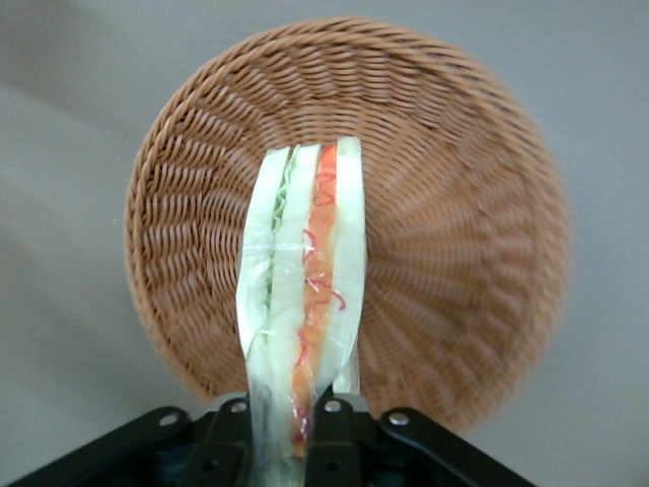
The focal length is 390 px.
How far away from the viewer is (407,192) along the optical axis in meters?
0.28

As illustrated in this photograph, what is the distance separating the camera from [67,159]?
33.9 centimetres

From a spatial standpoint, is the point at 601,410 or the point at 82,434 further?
the point at 82,434

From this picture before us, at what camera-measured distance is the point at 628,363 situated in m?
0.29

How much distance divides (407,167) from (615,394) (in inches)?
9.11

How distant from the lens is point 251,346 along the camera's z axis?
0.13m

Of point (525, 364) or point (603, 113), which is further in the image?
point (603, 113)

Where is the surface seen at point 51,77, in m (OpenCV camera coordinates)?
(-0.231, -0.143, 0.328)

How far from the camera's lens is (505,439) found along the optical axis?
0.32 meters

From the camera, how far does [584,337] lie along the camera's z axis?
0.29m

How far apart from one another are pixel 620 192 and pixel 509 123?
0.11 m

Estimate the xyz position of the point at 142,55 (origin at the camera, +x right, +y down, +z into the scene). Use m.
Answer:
(-0.147, -0.154, 0.311)

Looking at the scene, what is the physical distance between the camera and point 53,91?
1.081 ft

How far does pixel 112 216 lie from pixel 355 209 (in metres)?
0.27

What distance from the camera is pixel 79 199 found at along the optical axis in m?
0.34

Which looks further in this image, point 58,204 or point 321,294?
point 58,204

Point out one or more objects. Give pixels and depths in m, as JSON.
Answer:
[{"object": "basket", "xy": [455, 232], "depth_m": 0.281}]

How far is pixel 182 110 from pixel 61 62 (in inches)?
6.14
